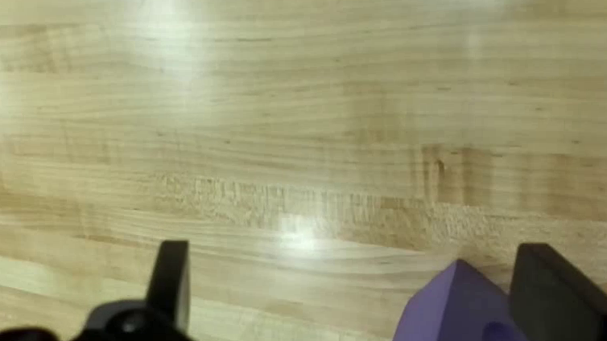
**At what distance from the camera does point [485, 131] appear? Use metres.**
about 0.249m

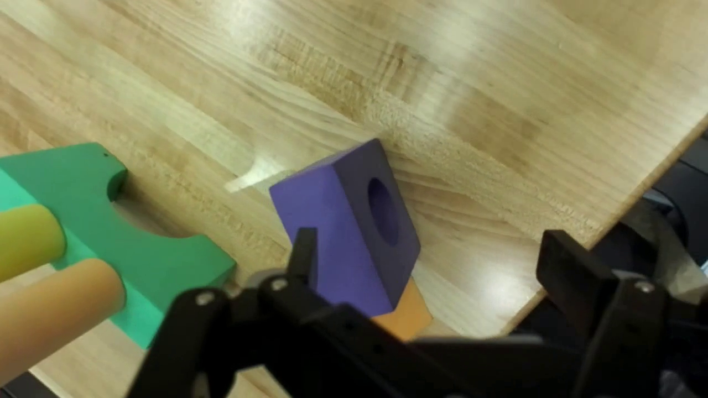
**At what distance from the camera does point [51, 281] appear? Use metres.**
about 0.218m

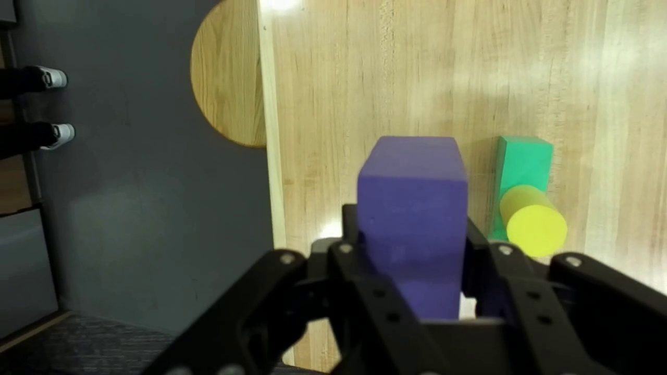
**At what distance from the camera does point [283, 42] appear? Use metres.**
about 0.466m

